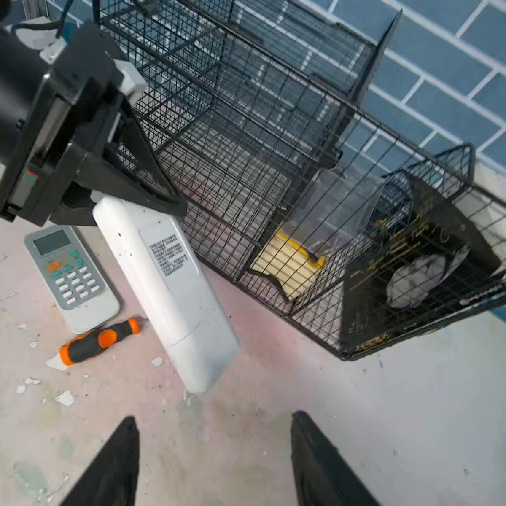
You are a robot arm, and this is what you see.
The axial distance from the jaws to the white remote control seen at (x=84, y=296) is 210 mm.
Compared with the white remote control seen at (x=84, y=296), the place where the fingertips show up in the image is lower.
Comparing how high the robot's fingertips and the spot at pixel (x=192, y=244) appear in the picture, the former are lower.
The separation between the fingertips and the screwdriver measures 231 mm.
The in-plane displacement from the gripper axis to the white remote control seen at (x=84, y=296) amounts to 139 mm to the left and 86 mm down.
